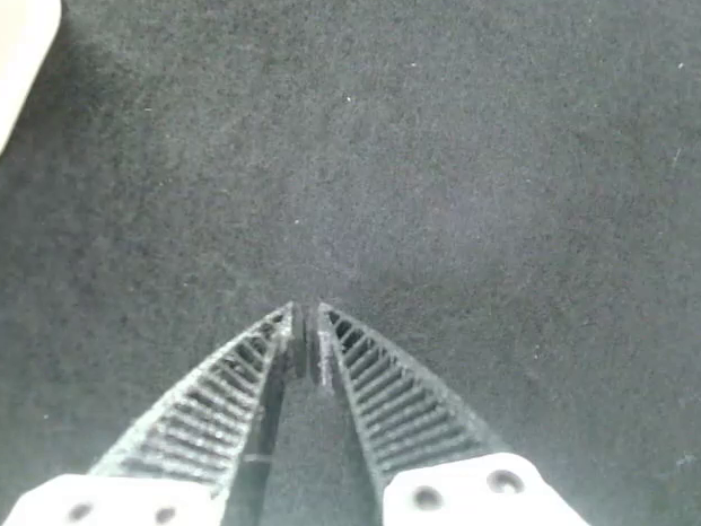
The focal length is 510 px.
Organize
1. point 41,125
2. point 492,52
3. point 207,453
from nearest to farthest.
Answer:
point 207,453 → point 41,125 → point 492,52

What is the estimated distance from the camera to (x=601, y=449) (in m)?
0.18

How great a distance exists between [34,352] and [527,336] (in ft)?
0.50

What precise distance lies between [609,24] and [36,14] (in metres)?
0.18

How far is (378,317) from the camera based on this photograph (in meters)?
0.17

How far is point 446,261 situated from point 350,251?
0.03 m

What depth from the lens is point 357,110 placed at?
163mm

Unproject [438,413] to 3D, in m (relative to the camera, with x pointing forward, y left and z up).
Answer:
(0.093, -0.016, -0.027)

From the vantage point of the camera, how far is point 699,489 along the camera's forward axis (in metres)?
0.19

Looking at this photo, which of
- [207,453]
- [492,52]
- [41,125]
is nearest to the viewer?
[207,453]

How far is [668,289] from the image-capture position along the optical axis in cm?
18.4

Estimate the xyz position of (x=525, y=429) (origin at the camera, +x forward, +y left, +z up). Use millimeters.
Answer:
(174, -59, -56)

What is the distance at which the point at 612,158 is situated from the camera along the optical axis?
0.18 metres

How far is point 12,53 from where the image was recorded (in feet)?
0.45

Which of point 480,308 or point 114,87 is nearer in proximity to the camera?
point 114,87

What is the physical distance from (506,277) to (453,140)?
49 millimetres

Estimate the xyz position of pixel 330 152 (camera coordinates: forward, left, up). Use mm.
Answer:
(161, 6, 35)

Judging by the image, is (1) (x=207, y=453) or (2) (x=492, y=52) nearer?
(1) (x=207, y=453)

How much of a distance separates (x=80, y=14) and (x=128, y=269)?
0.249 feet

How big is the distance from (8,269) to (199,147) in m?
0.06

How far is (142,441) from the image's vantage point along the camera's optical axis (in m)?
0.09

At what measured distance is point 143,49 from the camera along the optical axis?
5.95 inches
